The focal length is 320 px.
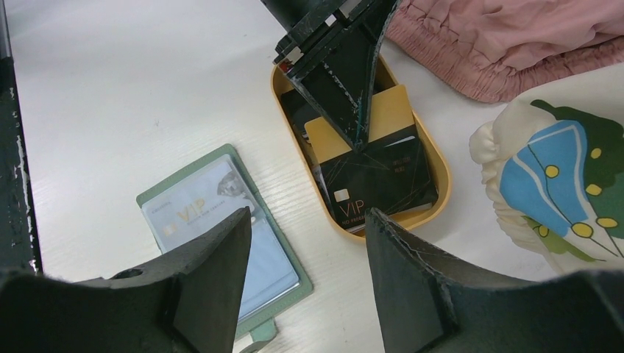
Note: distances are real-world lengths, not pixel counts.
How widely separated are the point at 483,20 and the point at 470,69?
4.2 centimetres

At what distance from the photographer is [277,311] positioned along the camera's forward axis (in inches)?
10.21

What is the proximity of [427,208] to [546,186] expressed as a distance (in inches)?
5.62

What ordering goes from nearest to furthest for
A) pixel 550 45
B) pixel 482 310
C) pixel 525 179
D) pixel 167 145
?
pixel 482 310, pixel 525 179, pixel 550 45, pixel 167 145

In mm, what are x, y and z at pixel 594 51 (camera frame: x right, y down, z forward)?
(252, -111, 280)

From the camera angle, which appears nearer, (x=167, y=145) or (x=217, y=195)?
(x=217, y=195)

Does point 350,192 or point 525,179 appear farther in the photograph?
point 350,192

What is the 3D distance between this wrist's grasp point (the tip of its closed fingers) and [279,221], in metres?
0.141

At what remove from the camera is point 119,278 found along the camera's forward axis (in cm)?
6.9

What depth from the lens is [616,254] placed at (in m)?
0.107

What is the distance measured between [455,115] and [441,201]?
104 mm

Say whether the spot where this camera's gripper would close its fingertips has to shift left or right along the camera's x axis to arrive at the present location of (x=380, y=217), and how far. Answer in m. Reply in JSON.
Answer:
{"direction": "right", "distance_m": 0.030}

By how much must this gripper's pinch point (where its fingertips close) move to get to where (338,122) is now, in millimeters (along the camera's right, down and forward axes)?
(23, -59, 92)

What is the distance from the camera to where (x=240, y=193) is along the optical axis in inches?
11.22

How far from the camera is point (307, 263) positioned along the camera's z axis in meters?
0.273

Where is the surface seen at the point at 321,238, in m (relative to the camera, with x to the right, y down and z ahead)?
(0.010, 0.053, 0.278)

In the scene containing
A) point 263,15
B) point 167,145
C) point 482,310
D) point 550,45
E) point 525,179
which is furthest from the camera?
point 263,15

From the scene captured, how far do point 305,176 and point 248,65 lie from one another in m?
0.142

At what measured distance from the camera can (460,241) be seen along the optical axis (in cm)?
26.6

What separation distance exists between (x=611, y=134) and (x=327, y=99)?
162 mm

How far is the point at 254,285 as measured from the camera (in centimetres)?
26.3

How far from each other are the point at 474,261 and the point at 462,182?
0.224 feet

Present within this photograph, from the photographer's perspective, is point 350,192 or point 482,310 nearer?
point 482,310

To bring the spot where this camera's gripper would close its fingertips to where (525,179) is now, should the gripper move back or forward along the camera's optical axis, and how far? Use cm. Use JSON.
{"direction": "back", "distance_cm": 2.1}

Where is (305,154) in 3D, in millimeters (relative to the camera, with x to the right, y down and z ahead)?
(-5, -21, 286)

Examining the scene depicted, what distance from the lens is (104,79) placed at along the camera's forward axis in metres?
0.358

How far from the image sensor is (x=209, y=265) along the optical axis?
0.290ft
